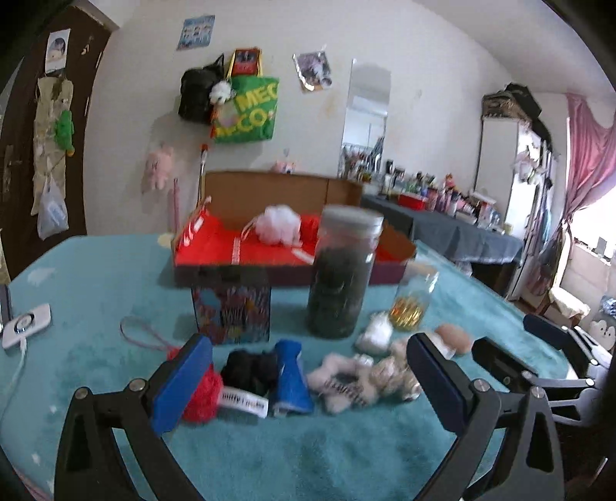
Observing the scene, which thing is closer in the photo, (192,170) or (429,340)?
(429,340)

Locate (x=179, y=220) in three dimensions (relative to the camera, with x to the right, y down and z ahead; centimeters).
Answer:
(-79.5, -28.9, 128.6)

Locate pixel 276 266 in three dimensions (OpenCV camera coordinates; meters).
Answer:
(-0.040, -0.002, 0.293)

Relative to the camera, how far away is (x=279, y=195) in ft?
1.689

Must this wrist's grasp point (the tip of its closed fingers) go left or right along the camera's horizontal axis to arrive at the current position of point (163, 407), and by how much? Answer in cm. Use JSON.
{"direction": "left", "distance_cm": 5.0}

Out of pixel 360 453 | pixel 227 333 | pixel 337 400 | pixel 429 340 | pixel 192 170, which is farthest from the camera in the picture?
pixel 192 170

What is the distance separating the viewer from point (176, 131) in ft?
3.466

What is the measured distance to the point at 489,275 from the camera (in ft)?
4.566

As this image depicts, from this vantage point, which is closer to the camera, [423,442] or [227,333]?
[423,442]

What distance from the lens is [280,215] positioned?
44.6cm

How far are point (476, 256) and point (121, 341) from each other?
4.695ft

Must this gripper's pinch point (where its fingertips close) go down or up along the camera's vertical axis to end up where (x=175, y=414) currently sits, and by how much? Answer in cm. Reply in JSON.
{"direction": "down", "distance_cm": 2.0}

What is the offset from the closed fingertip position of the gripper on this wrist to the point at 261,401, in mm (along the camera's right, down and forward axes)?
(-32, 57, 10)

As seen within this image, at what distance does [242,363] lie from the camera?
0.510 ft

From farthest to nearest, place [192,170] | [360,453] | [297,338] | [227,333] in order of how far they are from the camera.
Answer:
1. [192,170]
2. [297,338]
3. [227,333]
4. [360,453]

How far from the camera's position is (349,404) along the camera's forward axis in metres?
0.155

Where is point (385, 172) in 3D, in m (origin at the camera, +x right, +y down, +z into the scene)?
(0.530, -0.650, 1.465)

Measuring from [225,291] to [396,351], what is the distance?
161 millimetres

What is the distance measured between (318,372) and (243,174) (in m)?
0.439

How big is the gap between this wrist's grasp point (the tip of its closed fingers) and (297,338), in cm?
11.0

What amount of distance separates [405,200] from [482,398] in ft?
4.229

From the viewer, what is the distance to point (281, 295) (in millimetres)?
304

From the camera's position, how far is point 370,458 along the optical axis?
11.8 cm

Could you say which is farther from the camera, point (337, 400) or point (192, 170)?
point (192, 170)

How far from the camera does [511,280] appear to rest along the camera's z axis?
1.283 metres

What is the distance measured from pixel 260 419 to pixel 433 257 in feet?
1.761

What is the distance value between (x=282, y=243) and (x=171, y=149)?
1.157 meters
